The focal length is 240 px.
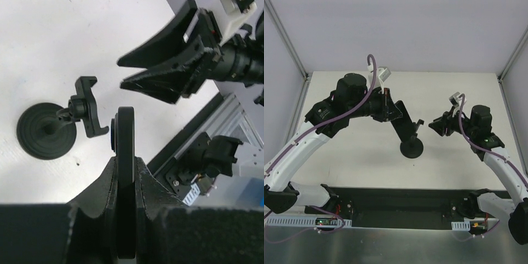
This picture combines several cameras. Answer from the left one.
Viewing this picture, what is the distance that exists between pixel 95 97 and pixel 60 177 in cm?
19.0

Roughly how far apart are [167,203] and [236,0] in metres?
0.230

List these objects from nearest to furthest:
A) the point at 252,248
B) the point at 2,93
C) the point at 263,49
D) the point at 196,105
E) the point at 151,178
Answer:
the point at 252,248
the point at 151,178
the point at 263,49
the point at 2,93
the point at 196,105

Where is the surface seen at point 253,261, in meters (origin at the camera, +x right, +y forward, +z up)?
(0.015, 0.029, -0.016)

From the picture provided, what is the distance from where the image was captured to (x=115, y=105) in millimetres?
554

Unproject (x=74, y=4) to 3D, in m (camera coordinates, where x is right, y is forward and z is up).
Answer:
(-0.130, 0.538, 0.290)

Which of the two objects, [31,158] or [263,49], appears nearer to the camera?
[263,49]

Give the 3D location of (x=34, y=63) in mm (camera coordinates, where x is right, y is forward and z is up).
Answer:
(-196, 472, 137)

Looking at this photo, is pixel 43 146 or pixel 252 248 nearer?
pixel 252 248

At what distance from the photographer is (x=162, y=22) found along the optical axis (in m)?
0.672

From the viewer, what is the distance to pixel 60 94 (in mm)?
490

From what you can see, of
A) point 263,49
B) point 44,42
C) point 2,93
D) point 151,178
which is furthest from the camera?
point 44,42

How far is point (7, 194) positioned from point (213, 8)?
426mm

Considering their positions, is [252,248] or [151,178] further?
[151,178]

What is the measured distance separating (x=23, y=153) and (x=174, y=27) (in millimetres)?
338

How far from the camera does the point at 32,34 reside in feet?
1.572

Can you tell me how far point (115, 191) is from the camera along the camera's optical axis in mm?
90

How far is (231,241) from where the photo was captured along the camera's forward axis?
3.1cm

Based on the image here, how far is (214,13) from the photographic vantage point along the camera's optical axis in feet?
0.883

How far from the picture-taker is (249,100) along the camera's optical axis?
2.502 feet

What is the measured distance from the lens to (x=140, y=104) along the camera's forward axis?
23.28 inches

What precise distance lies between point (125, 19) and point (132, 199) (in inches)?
23.40

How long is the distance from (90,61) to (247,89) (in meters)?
0.505
